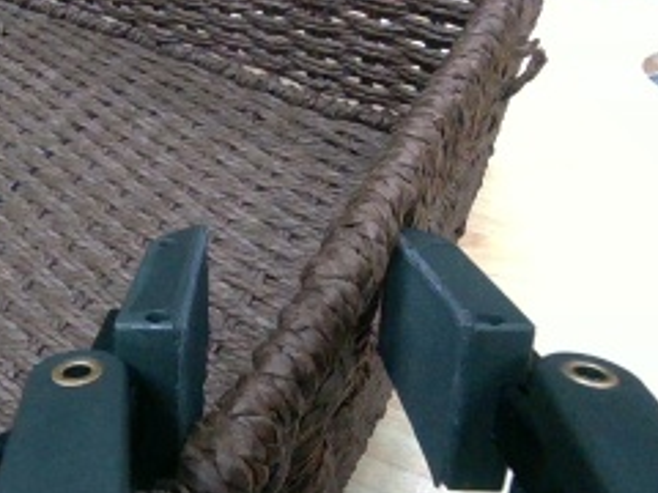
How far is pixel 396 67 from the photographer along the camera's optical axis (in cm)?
26.8

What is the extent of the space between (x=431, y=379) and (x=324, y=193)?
180 millimetres

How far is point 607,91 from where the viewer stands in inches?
12.92

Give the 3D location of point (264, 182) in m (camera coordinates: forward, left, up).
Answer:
(0.263, 0.029, 0.028)

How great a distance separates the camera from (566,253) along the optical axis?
0.253 meters

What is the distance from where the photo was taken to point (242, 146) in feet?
0.909

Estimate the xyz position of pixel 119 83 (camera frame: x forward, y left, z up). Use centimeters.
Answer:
(30.4, 11.2, 8.7)

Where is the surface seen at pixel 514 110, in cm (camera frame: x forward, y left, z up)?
(31.4, -9.0, 6.7)

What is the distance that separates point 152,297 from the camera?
7.9 cm

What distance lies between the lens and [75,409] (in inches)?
2.40

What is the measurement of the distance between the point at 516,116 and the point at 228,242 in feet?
0.534

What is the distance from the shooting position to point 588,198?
0.901 feet

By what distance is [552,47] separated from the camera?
355 millimetres

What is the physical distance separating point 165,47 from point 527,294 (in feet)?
0.734

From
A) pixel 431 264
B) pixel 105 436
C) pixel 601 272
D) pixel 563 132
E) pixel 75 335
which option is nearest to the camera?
pixel 105 436

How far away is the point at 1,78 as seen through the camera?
0.303 meters

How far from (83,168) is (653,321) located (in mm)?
239

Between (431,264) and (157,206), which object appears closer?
(431,264)

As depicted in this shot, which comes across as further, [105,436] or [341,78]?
[341,78]

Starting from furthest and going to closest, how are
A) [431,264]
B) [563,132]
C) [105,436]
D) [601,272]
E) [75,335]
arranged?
[563,132] → [601,272] → [75,335] → [431,264] → [105,436]

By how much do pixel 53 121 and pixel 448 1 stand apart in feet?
0.626

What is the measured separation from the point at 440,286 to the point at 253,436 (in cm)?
3.3

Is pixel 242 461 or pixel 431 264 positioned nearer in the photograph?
pixel 242 461
